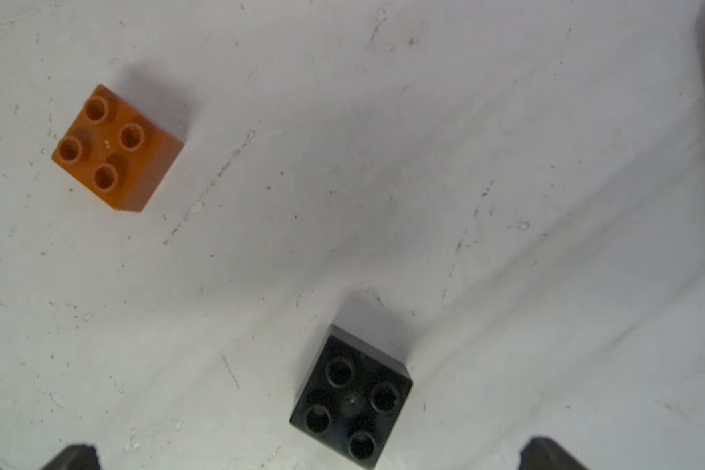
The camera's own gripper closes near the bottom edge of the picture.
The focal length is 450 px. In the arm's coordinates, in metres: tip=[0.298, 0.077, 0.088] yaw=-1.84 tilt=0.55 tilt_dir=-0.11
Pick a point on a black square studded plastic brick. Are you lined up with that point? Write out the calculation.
Black square studded plastic brick: at (350, 404)
Spot straight below the gripper: (324, 385)
Offset right in the image ≈ 0.010 m
Offset up in the image ≈ -0.006 m
Image right, in the arm's axes = (cos(yaw), sin(yaw)) = (cos(-1.84), sin(-1.84)) = (-0.266, -0.964)
Image up, in the arm's axes = (-sin(yaw), cos(yaw)) = (0.964, -0.266)
Move = offset right * image right + offset up * image up = 0.010 * (-0.266, -0.964) + (-0.006) * (0.964, -0.266) = (-0.008, -0.008) m
New position = tip + move = (0.298, 0.077) + (-0.008, -0.008) = (0.290, 0.069) m
Distance to move = sqrt((-0.008)^2 + (-0.008)^2) = 0.011 m
Lined up (within 0.02 m)? 0.011 < 0.02, so yes
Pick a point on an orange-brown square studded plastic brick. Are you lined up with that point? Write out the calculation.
Orange-brown square studded plastic brick: at (119, 153)
Spot straight below the gripper: (324, 385)
Offset right in the image ≈ -0.073 m
Offset up in the image ≈ 0.074 m
Image right, in the arm's axes = (cos(yaw), sin(yaw)) = (cos(-1.84), sin(-1.84)) = (-0.266, -0.964)
Image up, in the arm's axes = (-sin(yaw), cos(yaw)) = (0.964, -0.266)
Move = offset right * image right + offset up * image up = -0.073 * (-0.266, -0.964) + 0.074 * (0.964, -0.266) = (0.091, 0.051) m
New position = tip + move = (0.298, 0.077) + (0.091, 0.051) = (0.389, 0.128) m
Distance to move = sqrt(0.091^2 + 0.051^2) = 0.104 m
Lined up (within 0.02 m)? 0.104 >= 0.02, so no
